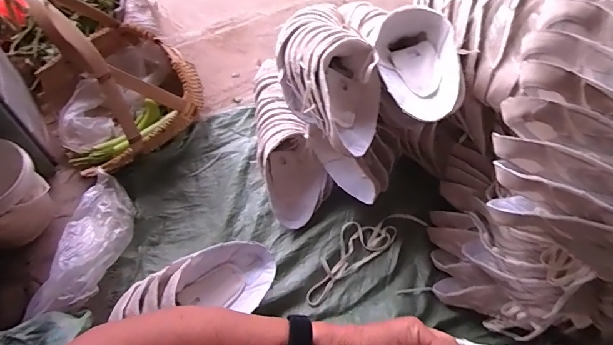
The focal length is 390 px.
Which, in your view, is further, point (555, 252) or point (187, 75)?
point (187, 75)

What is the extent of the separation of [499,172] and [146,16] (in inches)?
42.81

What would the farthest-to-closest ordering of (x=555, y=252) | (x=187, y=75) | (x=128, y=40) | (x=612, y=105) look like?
(x=128, y=40), (x=187, y=75), (x=555, y=252), (x=612, y=105)

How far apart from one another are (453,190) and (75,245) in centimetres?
85.7

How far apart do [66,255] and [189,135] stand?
1.484ft

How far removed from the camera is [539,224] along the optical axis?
0.590 metres

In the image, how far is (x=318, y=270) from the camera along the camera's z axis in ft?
2.941

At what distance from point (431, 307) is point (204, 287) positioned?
1.595 ft

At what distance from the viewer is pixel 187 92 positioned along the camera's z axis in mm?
975

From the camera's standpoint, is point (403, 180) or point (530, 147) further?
point (403, 180)

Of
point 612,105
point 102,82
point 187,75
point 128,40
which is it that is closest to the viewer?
point 612,105

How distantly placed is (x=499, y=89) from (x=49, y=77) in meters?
1.111

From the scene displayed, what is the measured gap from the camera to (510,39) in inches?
27.99

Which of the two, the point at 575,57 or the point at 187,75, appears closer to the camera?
the point at 575,57

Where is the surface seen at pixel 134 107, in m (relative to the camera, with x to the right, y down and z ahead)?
(-0.479, -0.182, 1.095)

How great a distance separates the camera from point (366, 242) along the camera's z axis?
0.954 metres

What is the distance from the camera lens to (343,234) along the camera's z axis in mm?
945

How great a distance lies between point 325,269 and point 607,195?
21.60 inches

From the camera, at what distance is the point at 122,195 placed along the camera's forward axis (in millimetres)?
919

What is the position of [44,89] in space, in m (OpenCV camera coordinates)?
(-0.723, -0.229, 1.087)

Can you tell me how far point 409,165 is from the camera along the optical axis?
103.0 cm

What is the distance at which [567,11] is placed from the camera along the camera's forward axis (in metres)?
0.572

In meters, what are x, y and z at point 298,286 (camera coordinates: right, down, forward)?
(-0.019, 0.254, 0.875)
